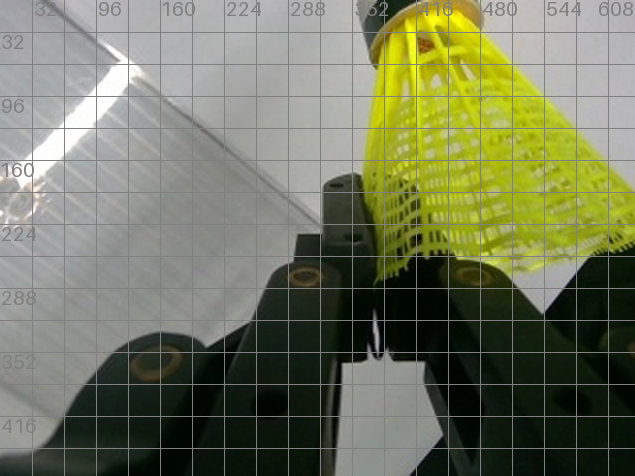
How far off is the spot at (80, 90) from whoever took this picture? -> Estimated at 0.201m.
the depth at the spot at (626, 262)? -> Approximately 0.288m.
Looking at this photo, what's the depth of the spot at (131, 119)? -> Approximately 0.204m.
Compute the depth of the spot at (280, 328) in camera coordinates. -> About 0.066m.
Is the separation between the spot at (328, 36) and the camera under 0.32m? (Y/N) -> Y
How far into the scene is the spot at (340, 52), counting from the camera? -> About 0.212m from the camera.
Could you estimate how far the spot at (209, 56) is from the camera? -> I'd say 0.206m.
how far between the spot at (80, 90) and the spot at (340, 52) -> My estimate is 0.122m.
